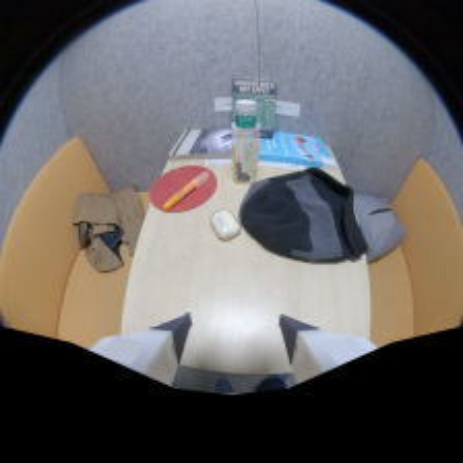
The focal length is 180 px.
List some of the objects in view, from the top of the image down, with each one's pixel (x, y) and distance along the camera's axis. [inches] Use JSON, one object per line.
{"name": "clear plastic bottle", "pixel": [247, 137], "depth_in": 13.0}
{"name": "blue magazine", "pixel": [282, 147], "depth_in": 19.5}
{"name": "orange marker", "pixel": [201, 178], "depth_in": 16.5}
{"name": "red round mat", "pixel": [170, 182], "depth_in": 17.5}
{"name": "brown jacket", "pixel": [94, 213], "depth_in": 24.0}
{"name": "black and gray cap", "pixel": [309, 215], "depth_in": 13.6}
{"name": "white earbud case", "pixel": [224, 224], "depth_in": 13.1}

